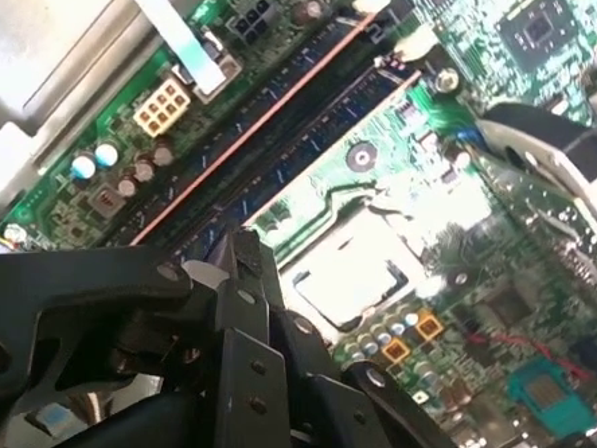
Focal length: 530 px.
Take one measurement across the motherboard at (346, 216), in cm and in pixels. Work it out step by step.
Real span ≈ 19.7 cm
Edge pixels: (4, 216), (586, 216)
Span in pixels = 586 − 4 = 582 px
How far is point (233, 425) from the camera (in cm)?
7.5
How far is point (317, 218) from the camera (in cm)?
21.5
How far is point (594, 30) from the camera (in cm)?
18.5
